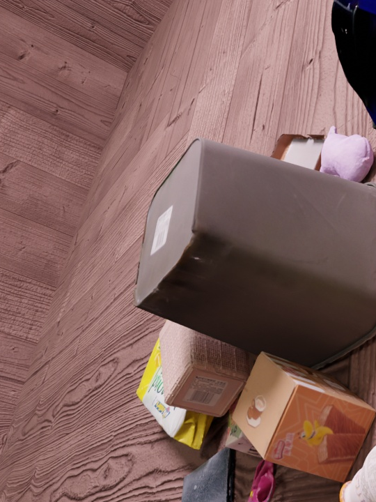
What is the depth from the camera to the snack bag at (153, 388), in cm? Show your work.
Opposite edges: (145, 367), (201, 447)
Physical size parallel to the image plane ≈ 14.6 cm
Size in the image = √((201 - 145)² + (447 - 367)²) = 98 px
Focal length ≈ 640 px
Distance = focal length · physical size / size in the image = 640 · 14.6 / 98 = 95.3 cm
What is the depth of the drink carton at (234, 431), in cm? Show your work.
Opposite edges: (236, 401), (258, 457)
Physical size parallel to the image plane ≈ 7.2 cm
Size in the image = √((258 - 236)² + (457 - 401)²) = 60 px
Distance = focal length · physical size / size in the image = 640 · 7.2 / 60 = 76.8 cm
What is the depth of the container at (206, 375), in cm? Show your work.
Opposite edges: (158, 338), (249, 375)
Physical size parallel to the image plane ≈ 11.7 cm
Size in the image = √((249 - 158)² + (375 - 338)²) = 98 px
Distance = focal length · physical size / size in the image = 640 · 11.7 / 98 = 76.4 cm
